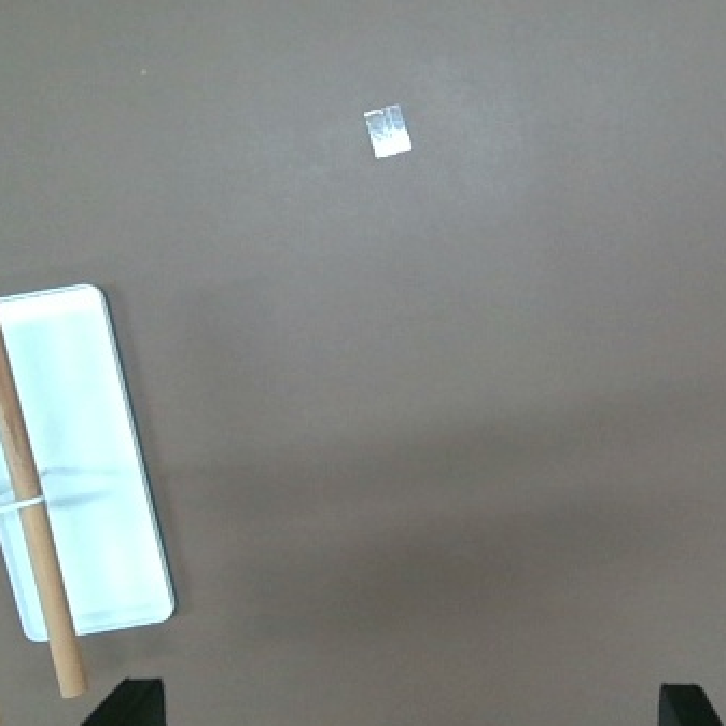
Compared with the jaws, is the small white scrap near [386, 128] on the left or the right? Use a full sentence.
To bring the tool in line with the small white scrap near [386, 128], nudge it left.
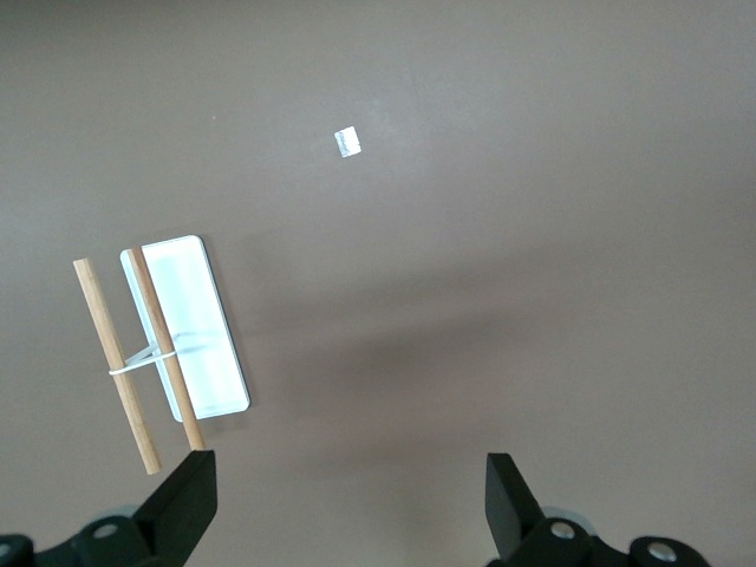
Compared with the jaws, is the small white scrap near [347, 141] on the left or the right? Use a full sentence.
To bring the tool in line with the small white scrap near [347, 141], nudge it left.
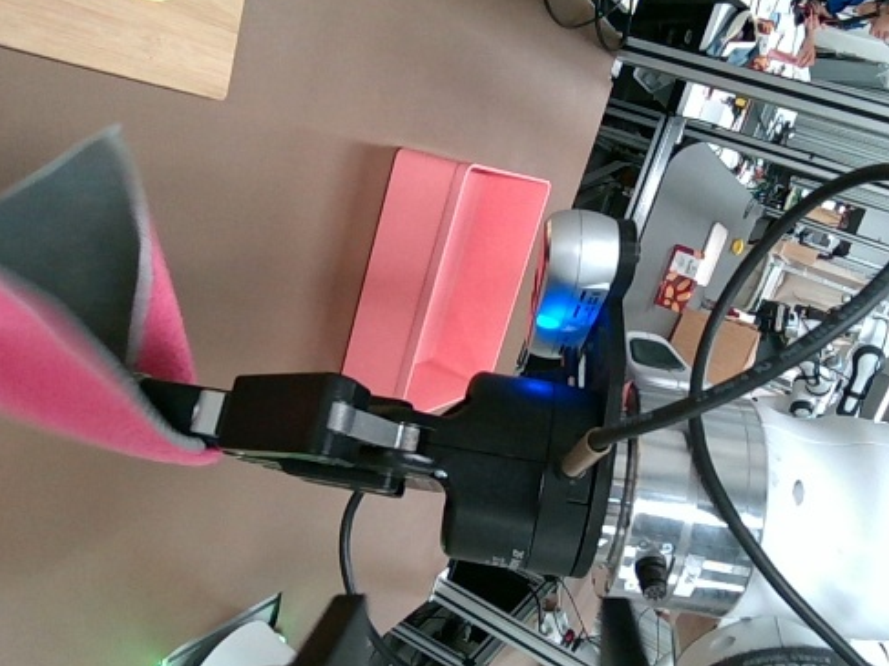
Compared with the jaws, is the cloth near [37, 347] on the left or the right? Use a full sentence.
To bring the tool in line with the cloth near [37, 347], nudge it left.
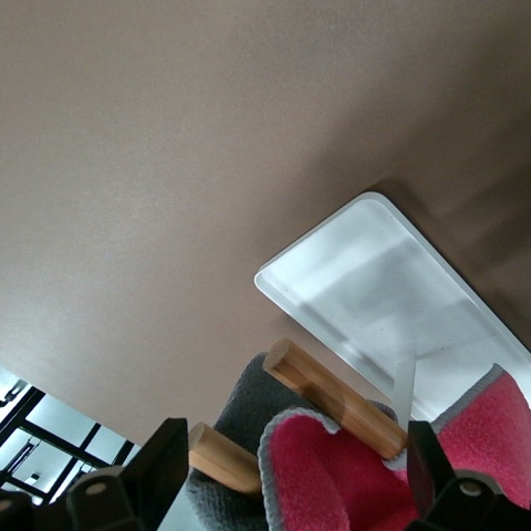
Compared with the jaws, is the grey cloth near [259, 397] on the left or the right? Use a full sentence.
To bring the tool in line with the grey cloth near [259, 397], nudge it left.
